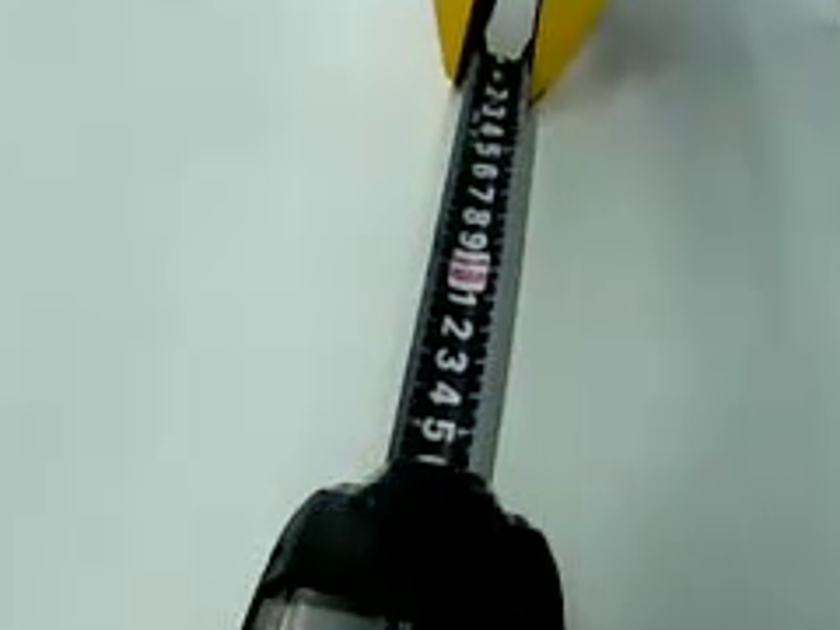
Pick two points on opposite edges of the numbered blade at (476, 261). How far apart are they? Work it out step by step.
True span ≈ 2.6 cm
Edge pixels: (431, 254), (517, 268)
Span in pixels = √((517 − 431)² + (268 − 254)²) = 87 px
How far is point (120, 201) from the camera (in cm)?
23.7
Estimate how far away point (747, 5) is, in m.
0.324
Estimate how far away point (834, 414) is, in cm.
20.1
